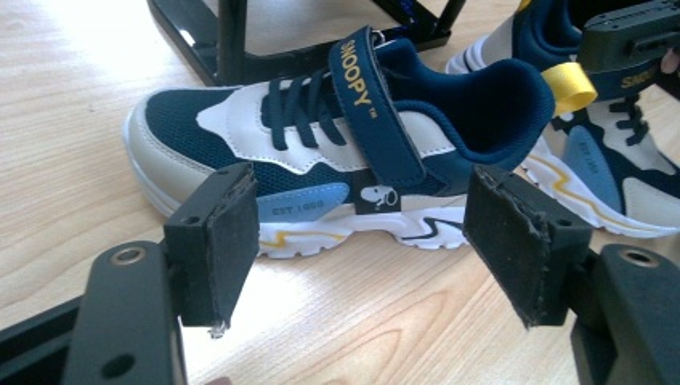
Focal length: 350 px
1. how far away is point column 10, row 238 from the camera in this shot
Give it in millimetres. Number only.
160
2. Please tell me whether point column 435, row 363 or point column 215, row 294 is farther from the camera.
point column 435, row 363
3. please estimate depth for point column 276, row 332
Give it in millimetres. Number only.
168
